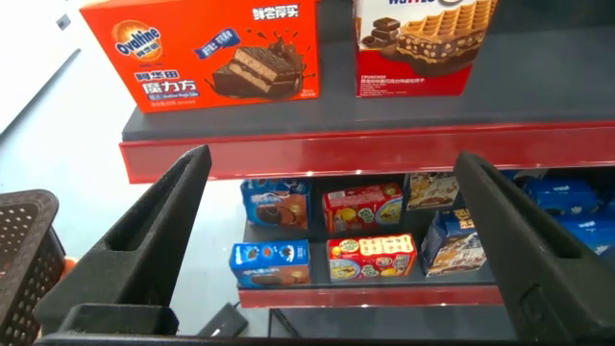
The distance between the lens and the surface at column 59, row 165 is 1520 millimeters.
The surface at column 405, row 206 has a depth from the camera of 627 millimeters.
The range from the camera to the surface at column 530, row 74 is 297 millimeters.
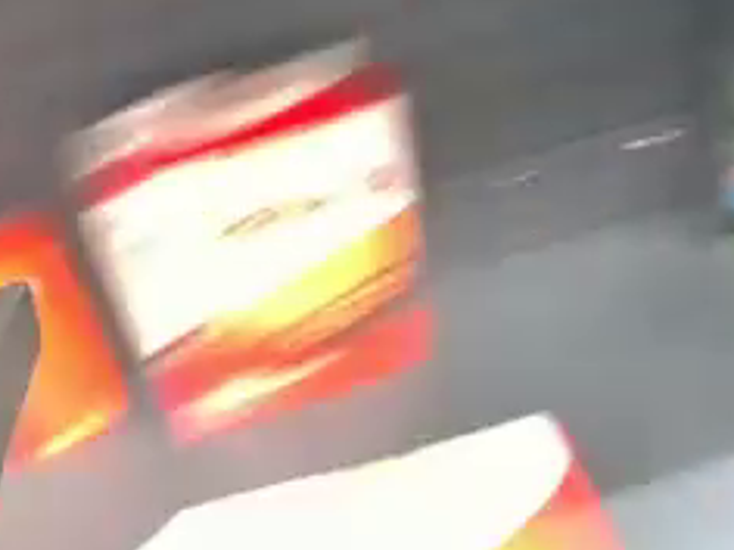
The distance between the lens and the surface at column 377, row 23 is 417 millimeters.
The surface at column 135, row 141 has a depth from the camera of 399 millimeters.
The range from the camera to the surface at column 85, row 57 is 400 millimeters.
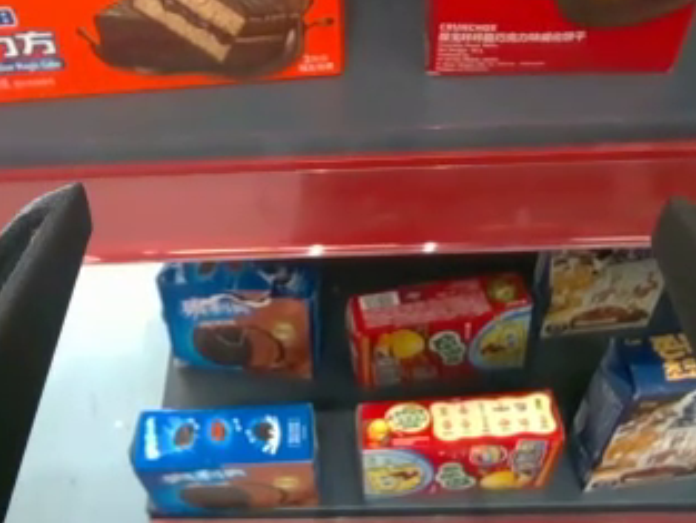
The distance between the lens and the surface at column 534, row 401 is 524 millimeters.
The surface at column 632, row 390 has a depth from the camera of 471 millimeters.
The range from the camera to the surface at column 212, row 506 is 536 millimeters.
